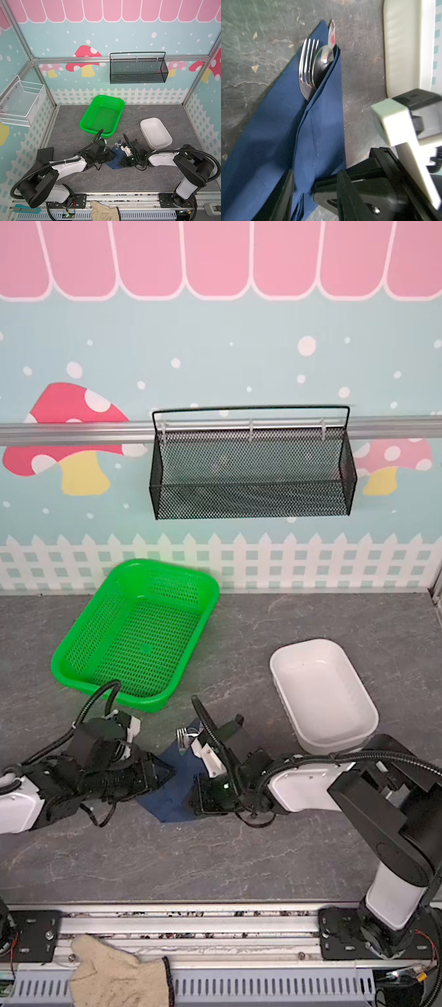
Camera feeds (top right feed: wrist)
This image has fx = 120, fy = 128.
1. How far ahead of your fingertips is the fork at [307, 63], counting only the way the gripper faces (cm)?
7.7
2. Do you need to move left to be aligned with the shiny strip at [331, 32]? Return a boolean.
False
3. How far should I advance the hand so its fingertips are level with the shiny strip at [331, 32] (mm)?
118
